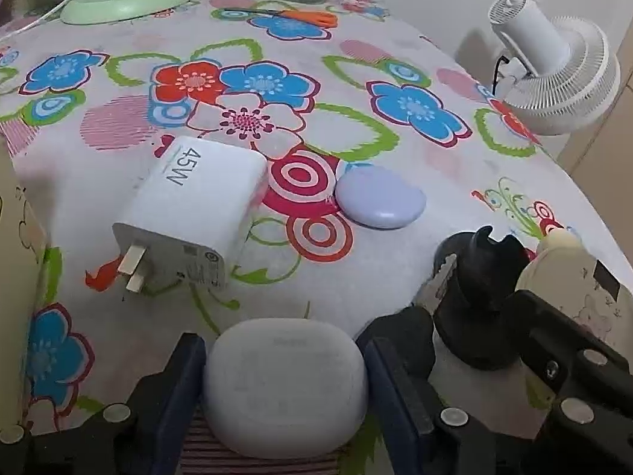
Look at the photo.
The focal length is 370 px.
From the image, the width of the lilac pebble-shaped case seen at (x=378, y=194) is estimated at 44 millimetres.
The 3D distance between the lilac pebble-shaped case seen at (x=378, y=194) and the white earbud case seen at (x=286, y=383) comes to 108 millimetres.
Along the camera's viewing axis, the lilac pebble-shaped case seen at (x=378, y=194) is 175 millimetres out.
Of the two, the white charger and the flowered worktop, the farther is the flowered worktop.
